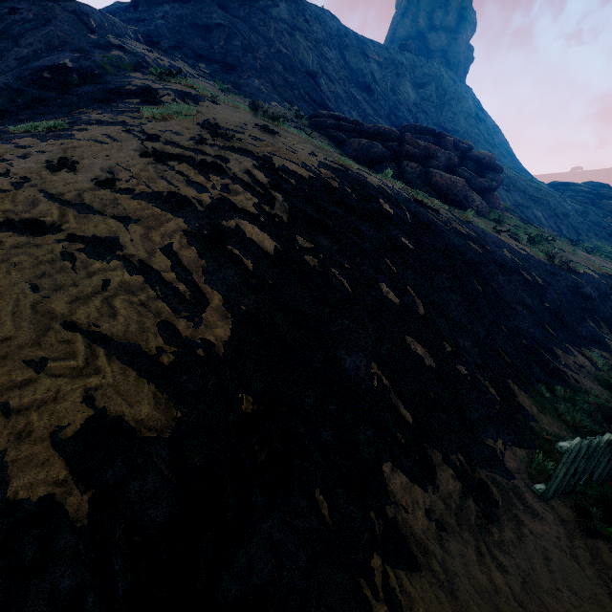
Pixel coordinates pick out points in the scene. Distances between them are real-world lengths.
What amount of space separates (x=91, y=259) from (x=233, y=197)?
9.04 ft

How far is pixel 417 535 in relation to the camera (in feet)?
9.98

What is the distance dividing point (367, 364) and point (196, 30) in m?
30.6

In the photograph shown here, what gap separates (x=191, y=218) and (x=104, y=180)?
4.60 ft

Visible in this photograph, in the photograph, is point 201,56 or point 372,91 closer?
point 201,56

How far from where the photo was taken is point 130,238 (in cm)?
353

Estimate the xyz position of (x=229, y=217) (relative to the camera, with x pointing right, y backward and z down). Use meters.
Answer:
(-1.19, -4.75, -1.37)

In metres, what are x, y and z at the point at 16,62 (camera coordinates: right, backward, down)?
(-12.16, -12.86, -10.23)

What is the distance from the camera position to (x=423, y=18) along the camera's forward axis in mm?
59406

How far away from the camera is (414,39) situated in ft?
198

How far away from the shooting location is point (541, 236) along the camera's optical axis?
17.3 m

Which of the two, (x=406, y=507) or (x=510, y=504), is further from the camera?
(x=510, y=504)

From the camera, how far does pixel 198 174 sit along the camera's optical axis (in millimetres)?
5410

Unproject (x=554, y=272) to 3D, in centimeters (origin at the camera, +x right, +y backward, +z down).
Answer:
(1041, -1284, -142)

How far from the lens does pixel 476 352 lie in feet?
20.3

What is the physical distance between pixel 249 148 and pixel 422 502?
24.6ft

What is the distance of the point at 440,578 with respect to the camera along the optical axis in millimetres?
2844

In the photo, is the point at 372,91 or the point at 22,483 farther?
the point at 372,91

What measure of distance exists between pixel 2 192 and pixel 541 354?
11.3 metres

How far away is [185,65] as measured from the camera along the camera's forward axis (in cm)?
1895

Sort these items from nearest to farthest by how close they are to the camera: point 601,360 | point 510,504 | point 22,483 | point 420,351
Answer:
point 22,483 → point 510,504 → point 420,351 → point 601,360

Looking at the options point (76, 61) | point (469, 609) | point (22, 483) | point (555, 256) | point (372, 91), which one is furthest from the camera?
point (372, 91)

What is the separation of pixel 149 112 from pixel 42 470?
8816 mm
